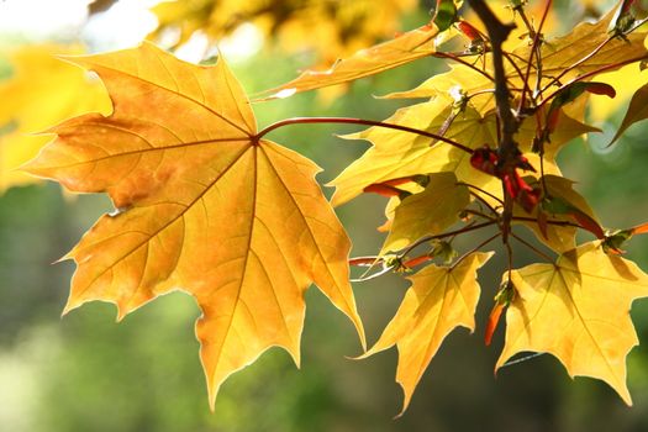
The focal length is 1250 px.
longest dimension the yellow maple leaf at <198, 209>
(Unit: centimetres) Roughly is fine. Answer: close to 15 cm
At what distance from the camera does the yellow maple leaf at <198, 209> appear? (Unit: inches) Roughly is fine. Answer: It's about 18 in away.
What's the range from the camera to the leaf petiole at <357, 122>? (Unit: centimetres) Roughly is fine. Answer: It's roughly 42 cm from the lens.
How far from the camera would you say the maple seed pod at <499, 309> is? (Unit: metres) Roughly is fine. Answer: The camera is 0.46 m from the maple seed pod at <499, 309>.
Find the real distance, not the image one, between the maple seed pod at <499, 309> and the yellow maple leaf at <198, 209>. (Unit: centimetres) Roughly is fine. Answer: That's roughly 12 cm.
